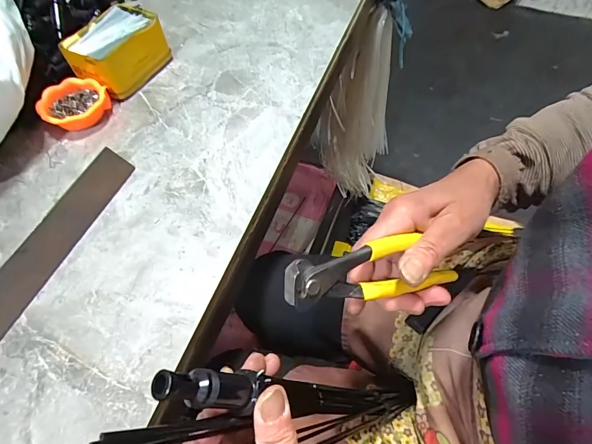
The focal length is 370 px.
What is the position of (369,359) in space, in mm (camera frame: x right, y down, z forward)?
(99, 185, 496)

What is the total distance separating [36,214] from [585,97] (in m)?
0.57

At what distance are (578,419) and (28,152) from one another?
558 millimetres

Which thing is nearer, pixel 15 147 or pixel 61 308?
pixel 61 308

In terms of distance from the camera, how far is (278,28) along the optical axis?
0.56 metres

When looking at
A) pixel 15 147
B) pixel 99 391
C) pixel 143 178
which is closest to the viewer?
pixel 99 391

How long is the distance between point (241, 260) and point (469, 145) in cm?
146.9

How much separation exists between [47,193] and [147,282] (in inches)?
6.87

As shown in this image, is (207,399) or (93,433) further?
(93,433)

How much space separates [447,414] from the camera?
1.177ft

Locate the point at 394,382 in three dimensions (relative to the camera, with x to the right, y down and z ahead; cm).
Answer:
(12.8, 20.7, 47.7)

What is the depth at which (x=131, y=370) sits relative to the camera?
29.8cm

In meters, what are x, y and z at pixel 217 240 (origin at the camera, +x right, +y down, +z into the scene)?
(-0.077, 0.018, 0.361)

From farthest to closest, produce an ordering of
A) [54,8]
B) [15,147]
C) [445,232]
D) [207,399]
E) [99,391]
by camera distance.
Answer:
[54,8], [15,147], [99,391], [445,232], [207,399]

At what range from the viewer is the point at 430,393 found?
0.37 m

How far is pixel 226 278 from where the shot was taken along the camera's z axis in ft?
1.16

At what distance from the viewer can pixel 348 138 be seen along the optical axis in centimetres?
102.9

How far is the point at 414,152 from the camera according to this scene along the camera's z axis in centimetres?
149.5

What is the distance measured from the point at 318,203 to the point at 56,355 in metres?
1.10

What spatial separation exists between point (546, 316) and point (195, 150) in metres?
0.37

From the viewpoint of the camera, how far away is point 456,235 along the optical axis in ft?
0.86

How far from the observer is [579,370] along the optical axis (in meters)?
0.20

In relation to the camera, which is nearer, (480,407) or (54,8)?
(480,407)
